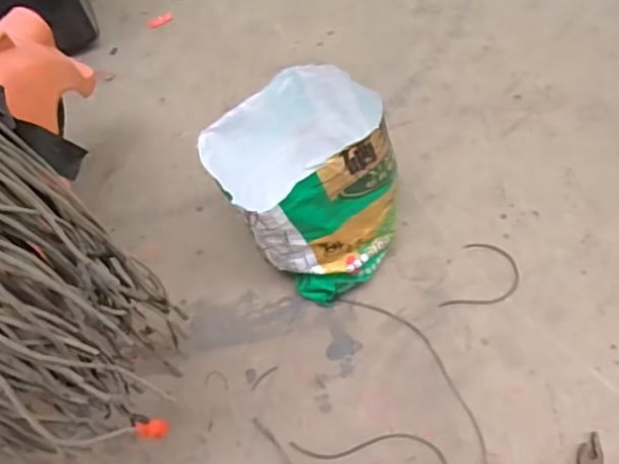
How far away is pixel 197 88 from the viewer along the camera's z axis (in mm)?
1161

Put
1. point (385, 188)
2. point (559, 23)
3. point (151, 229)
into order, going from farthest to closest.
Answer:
point (559, 23) → point (151, 229) → point (385, 188)

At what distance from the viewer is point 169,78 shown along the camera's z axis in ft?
3.86

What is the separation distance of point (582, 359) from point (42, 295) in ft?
2.29

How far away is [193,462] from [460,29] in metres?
0.93

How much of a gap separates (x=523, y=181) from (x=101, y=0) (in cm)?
96.2

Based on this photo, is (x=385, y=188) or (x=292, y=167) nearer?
(x=385, y=188)

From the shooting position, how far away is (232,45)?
47.74 inches

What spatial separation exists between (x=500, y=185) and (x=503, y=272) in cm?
17.0

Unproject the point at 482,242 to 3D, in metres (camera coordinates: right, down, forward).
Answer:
(0.271, 0.017, 0.941)

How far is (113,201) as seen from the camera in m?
1.03

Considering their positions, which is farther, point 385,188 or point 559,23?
point 559,23

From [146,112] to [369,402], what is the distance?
26.41 inches

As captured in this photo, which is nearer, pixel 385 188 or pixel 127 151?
pixel 385 188

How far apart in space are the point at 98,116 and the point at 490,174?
0.71m

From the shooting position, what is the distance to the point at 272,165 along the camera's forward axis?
2.975ft

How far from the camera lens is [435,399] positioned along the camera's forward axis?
0.82 metres

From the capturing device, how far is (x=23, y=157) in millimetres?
480

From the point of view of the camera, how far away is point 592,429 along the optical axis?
0.78m

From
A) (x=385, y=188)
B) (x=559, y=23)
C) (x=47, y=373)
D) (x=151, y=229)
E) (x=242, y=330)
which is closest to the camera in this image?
(x=47, y=373)

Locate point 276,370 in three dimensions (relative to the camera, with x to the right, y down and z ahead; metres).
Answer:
(-0.048, 0.200, 0.865)

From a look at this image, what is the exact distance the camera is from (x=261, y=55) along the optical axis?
1194 millimetres

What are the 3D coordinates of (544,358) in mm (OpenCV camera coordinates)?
(327, 176, 831)
